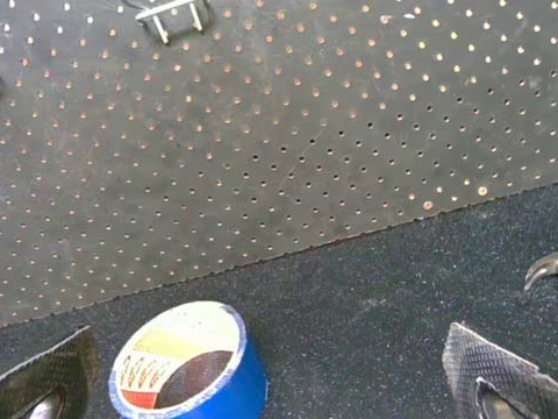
Query: Which is closer to where the photo was taken from, the surface at <257, 300> or the surface at <500, 362>? Reply in plain English.
Result: That's the surface at <500, 362>.
Query: Looking at this photo, is the surface at <95, 180> or the surface at <12, 49> farther from where the picture was taken? Reply in plain English.
Result: The surface at <95, 180> sits farther back.
Query: depth from camera for the surface at <341, 272>
I need it in centimeters. Reply in plain English.
Result: The camera is 33 cm from the surface at <341, 272>.
Query: Could you tell me how far apart the surface at <326, 254> and the surface at <95, 180> really are? I need it in centimeters. Reply in plain English.
Result: About 22 cm apart.
Query: Kindly provide the distance between the surface at <500, 362> and the surface at <257, 300>. I need it in centimeters. Reply in plain English.
Result: Just about 27 cm.
Query: The surface at <326, 254> or the surface at <446, 288>: which one is farther away from the camera? Reply in plain English.
Result: Probably the surface at <326, 254>.
